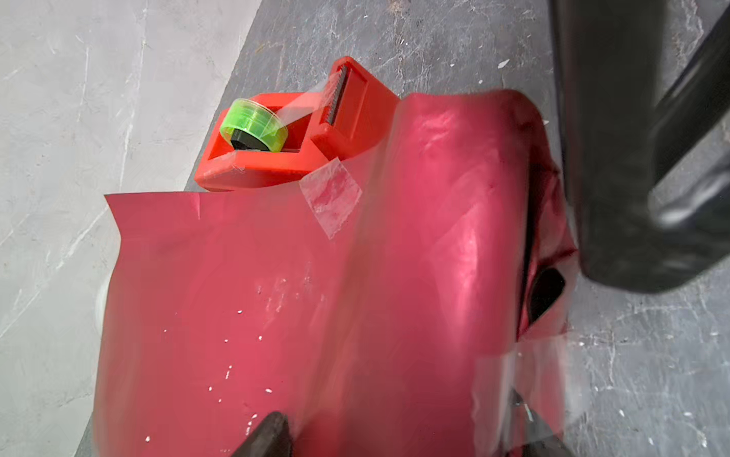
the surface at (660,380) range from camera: 9.8 centimetres.
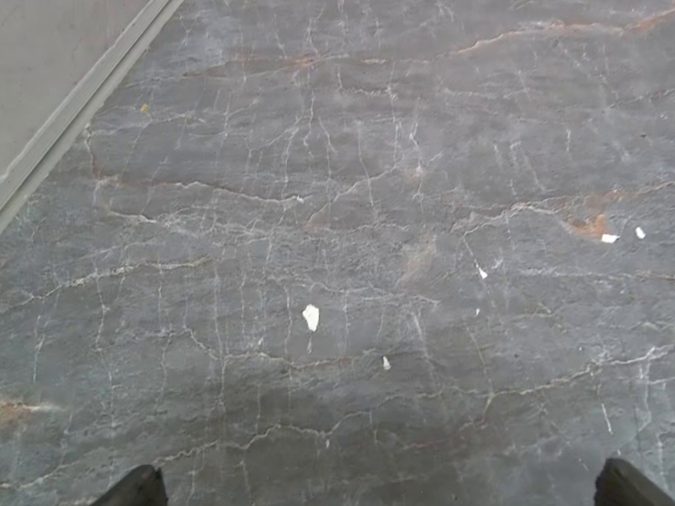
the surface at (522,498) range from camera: 13.2 centimetres.
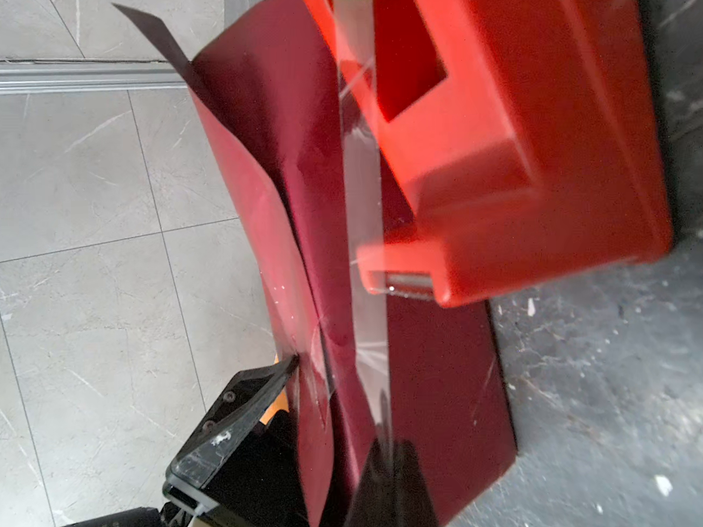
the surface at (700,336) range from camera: 8.3 centimetres.
